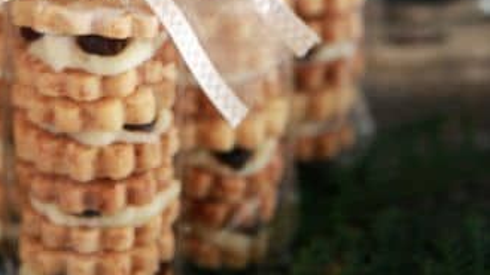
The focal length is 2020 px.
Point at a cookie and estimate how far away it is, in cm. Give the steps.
Pixel: (96, 110)
Edge pixels: (15, 107), (173, 104)
Size in the image = sqrt((173 - 15)**2 + (107 - 104)**2) = 158 px
Physical size ~ 3.7 cm
Depth = focal length * physical size / size in the image = 2020 * 3.7 / 158 = 47.3 cm
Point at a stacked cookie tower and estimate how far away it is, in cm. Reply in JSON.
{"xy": [93, 158], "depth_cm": 47.8}
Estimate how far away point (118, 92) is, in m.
0.47
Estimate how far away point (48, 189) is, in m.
0.49
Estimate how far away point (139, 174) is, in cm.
48.5
